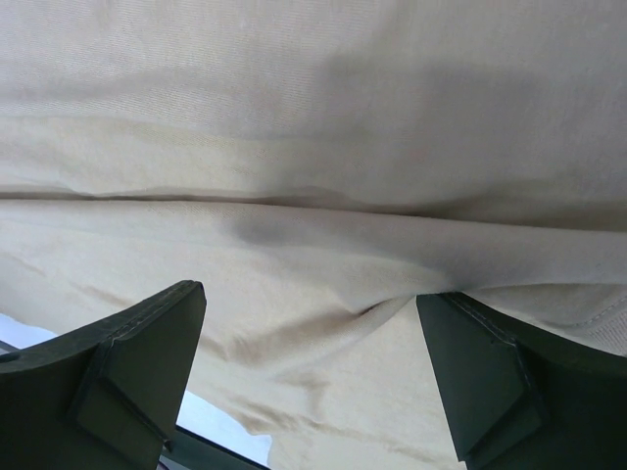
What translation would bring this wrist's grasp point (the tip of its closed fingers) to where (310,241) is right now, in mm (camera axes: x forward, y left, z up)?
(-2, -2, 16)

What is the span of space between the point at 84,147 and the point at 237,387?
7.67 inches

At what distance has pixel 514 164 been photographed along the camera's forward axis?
0.110 meters

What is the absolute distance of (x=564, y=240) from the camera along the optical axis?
0.355 feet

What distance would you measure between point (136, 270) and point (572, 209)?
0.735 feet

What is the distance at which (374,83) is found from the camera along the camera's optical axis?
0.362 feet

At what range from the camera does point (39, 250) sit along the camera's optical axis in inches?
10.71

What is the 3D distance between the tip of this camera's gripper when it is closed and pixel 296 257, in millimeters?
17

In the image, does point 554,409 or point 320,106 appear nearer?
point 554,409

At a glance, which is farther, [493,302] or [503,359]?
[493,302]

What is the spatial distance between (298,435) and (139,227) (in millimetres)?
211

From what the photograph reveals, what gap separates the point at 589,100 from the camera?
0.095 metres

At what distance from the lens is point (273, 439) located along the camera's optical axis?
32.3 cm

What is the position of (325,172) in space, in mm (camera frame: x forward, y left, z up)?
(136, -5, 21)

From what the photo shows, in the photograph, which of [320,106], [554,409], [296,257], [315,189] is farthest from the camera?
[296,257]

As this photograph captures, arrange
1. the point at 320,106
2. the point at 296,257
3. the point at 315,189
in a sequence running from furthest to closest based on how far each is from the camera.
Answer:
the point at 296,257, the point at 315,189, the point at 320,106

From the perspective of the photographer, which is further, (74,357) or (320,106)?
(320,106)

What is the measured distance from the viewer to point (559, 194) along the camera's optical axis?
0.110 metres

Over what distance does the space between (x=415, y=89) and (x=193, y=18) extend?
7.3cm

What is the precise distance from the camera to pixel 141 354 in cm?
9.5

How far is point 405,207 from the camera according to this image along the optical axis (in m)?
0.132

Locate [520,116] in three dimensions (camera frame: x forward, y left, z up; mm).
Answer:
(101, -56, 31)

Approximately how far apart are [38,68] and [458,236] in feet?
0.588

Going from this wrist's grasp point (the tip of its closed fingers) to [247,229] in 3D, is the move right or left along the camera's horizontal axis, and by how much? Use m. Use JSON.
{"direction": "left", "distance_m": 0.023}

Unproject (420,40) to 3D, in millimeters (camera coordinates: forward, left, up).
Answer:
(99, -28, 50)

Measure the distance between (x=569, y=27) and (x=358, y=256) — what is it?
9.0cm

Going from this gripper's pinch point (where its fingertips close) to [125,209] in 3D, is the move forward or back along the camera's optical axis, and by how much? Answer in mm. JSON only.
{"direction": "forward", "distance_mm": 39}
